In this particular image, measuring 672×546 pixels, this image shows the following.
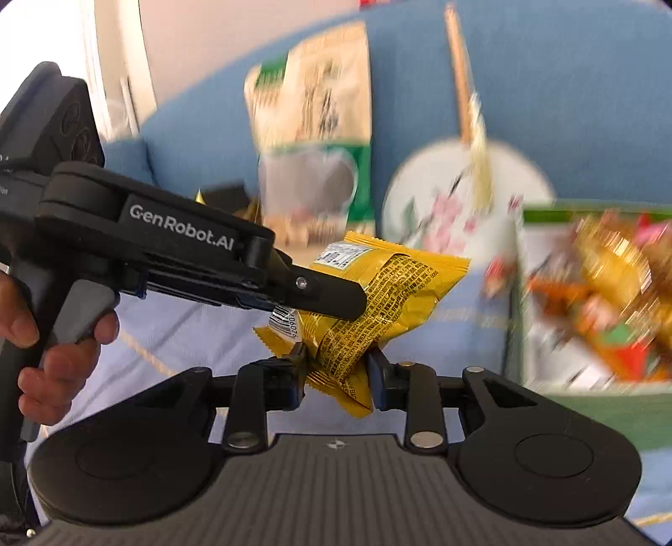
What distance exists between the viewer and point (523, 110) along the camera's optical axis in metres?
0.219

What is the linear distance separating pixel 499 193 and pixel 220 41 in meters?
0.605

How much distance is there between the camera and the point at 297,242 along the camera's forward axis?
326 mm

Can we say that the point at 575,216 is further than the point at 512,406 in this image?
Yes

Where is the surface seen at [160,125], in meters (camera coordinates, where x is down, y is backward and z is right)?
(-0.338, -0.541, -0.392)

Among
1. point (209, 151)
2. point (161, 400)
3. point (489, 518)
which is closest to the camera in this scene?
point (489, 518)

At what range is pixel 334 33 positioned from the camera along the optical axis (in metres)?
0.271

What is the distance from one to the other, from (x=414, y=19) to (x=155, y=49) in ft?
2.387

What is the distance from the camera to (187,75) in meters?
0.550

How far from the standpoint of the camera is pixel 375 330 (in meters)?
0.119

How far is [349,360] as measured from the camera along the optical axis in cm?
12.0

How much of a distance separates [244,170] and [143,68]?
58.1 centimetres

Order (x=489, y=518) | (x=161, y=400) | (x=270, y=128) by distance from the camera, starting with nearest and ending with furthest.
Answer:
(x=489, y=518) → (x=161, y=400) → (x=270, y=128)

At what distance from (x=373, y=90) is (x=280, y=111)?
0.375 feet

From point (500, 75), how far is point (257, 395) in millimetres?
313

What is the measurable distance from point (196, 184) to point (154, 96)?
38.3 centimetres

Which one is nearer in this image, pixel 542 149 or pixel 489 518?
pixel 489 518

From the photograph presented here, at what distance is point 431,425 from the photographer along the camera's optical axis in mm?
63

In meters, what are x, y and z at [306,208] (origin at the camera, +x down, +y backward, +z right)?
(-0.074, -0.315, -0.034)

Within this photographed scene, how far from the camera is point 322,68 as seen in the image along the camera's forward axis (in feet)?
0.945

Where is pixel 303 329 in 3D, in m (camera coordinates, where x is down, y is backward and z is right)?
(0.021, -0.135, -0.016)

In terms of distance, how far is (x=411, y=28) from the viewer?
0.789 ft

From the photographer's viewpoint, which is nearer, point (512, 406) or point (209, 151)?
point (512, 406)
